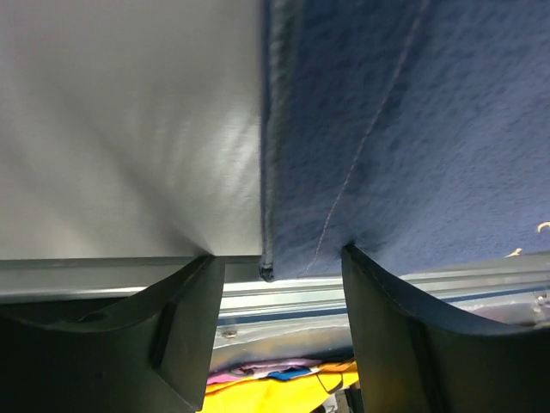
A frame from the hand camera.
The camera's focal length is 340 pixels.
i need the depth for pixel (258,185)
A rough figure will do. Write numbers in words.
ten centimetres
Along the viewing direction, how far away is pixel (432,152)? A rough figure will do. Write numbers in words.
ten centimetres
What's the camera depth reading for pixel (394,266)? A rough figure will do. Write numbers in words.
eighteen centimetres
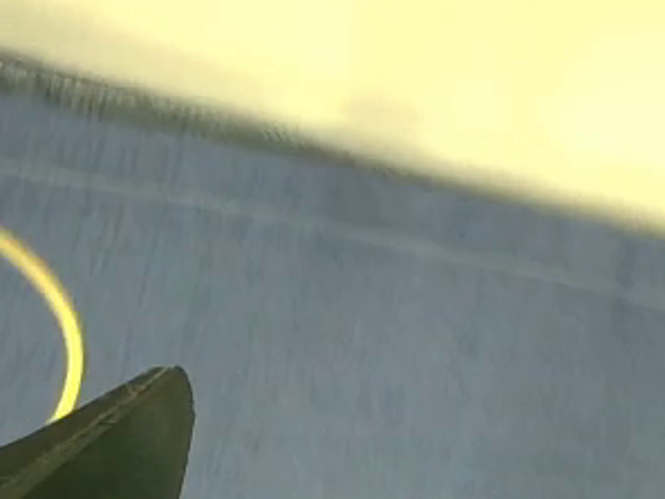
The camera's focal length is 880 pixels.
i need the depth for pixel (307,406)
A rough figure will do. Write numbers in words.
twenty-six centimetres
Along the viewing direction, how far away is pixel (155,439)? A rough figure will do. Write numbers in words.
fourteen centimetres
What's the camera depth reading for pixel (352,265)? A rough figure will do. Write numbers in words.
twenty-six centimetres
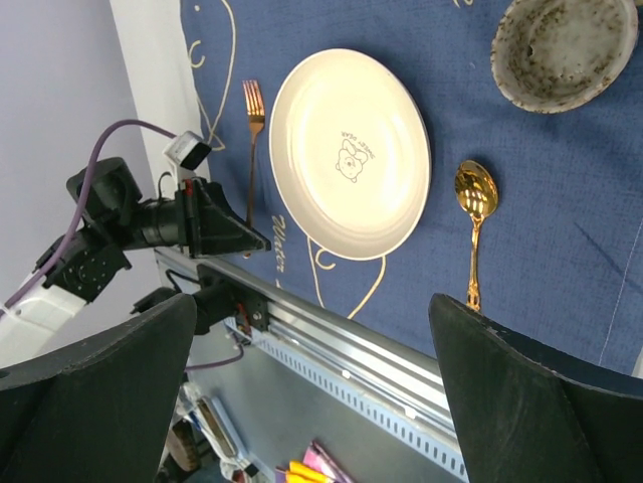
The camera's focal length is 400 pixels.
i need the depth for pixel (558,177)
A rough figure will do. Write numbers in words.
twenty-seven centimetres
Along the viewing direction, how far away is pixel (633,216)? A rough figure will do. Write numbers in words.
twenty-five centimetres
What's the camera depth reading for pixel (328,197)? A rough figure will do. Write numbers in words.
forty-three centimetres
